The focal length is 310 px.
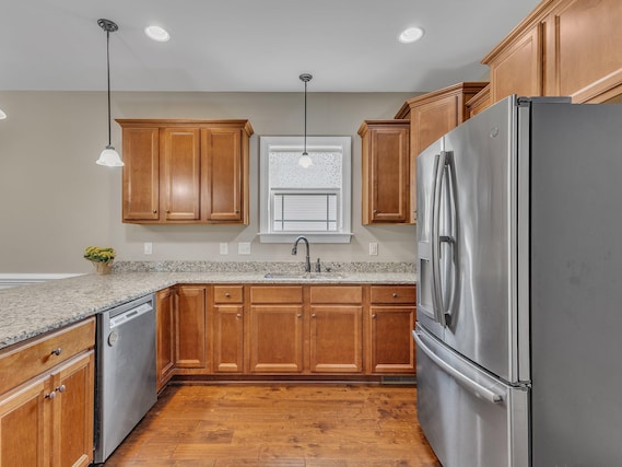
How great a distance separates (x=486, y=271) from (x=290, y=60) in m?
2.32

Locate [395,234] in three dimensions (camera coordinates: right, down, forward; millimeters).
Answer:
(876, 11, 3301)

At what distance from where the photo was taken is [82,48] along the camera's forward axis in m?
2.44

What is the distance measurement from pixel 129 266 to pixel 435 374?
2.96 m

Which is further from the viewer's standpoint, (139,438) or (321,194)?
(321,194)

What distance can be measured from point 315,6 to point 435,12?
812 mm

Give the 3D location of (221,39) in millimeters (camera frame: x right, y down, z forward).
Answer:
(-688, -1478, 2352)

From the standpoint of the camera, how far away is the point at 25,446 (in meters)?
1.18

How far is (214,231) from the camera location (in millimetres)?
3226

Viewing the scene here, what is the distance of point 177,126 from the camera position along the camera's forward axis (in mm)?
2864

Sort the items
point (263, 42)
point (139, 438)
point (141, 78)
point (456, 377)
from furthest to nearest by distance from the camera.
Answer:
point (141, 78)
point (263, 42)
point (139, 438)
point (456, 377)

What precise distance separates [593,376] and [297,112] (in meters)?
2.99

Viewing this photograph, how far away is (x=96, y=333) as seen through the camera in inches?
63.7

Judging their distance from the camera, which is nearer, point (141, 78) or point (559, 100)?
point (559, 100)

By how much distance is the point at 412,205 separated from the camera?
290cm

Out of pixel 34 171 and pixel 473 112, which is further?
pixel 34 171

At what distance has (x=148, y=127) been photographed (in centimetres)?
284

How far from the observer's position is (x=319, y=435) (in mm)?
2014

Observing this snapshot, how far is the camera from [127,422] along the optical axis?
185 cm

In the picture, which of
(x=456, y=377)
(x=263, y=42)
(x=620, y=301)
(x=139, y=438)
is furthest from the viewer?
(x=263, y=42)

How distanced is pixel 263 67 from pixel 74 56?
158 centimetres

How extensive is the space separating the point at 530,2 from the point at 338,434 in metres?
3.05

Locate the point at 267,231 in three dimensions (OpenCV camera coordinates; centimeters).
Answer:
(-46, -2, 326)
